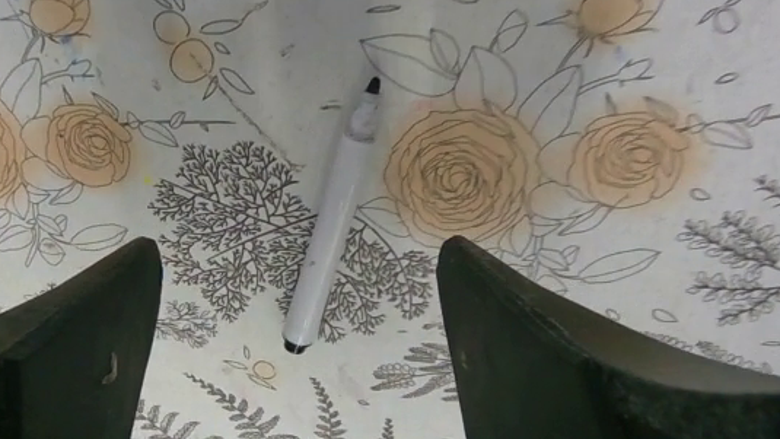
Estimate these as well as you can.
<question>How far do the fingertips need to slide left or right to match up with the white-barrelled pen in centimetres?</question>
<answer>Right: 1.1 centimeters.</answer>
<question>How far must the jaws travel forward to reach the level of the white-barrelled pen in centimetres?</question>
<answer>2.4 centimeters.</answer>
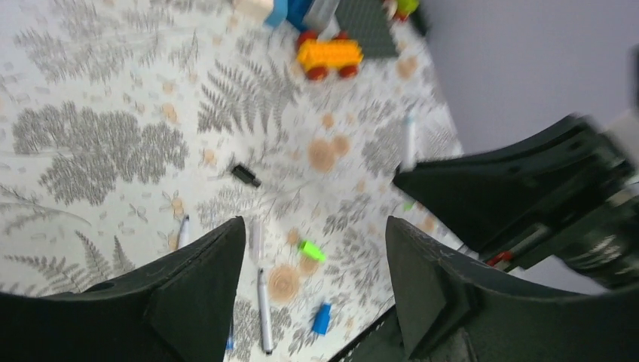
<question>How far do the fingertips need to slide left or right to match up with the white pen at (184,233) in centimetres?</question>
<answer>Left: 12.8 centimeters.</answer>
<question>How far must the jaws travel forward to reach the level of the white pen at (184,233) in centimetres?</question>
<answer>8.1 centimeters.</answer>
